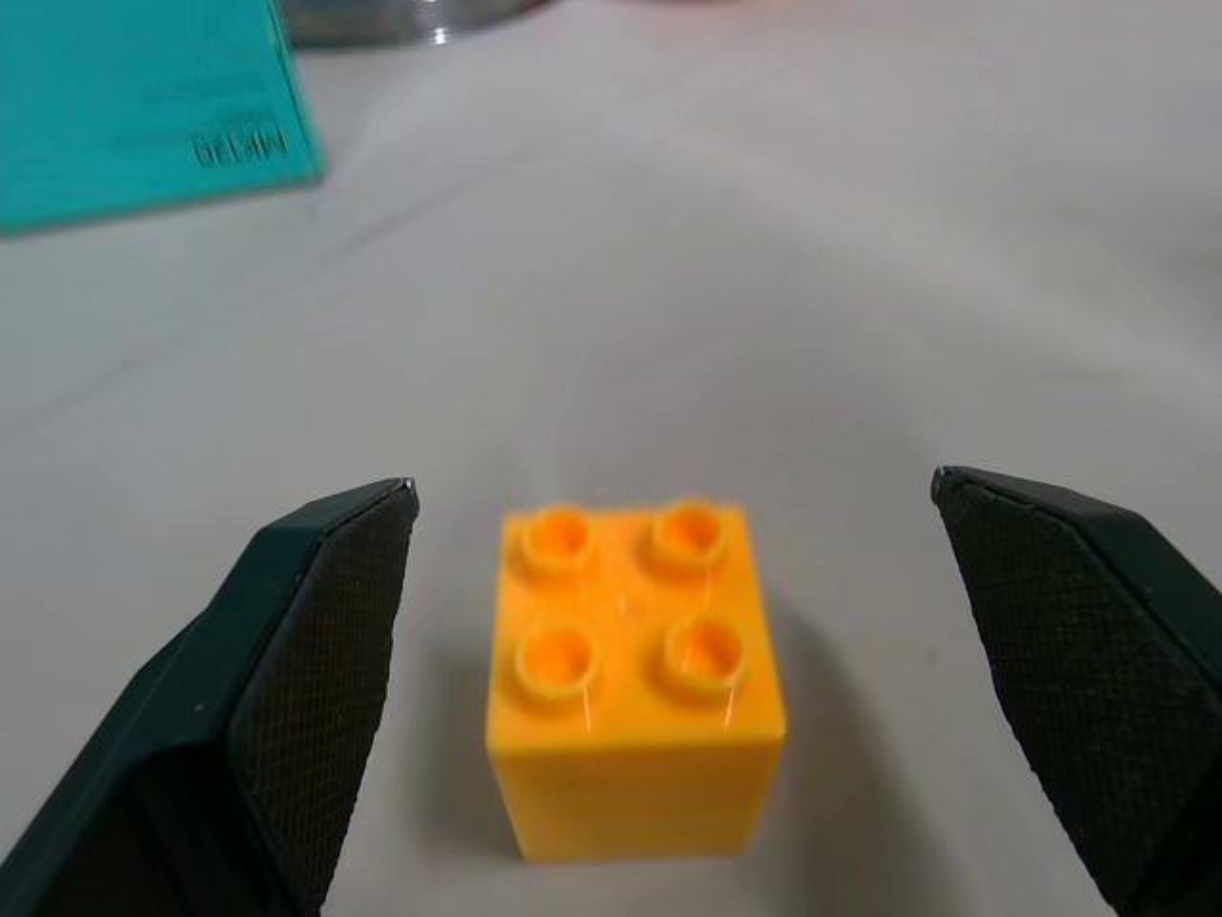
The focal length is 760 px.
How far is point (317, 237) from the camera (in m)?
0.22
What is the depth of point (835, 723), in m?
0.11
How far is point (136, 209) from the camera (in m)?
0.22
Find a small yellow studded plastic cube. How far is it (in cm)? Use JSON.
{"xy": [638, 681], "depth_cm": 8.4}
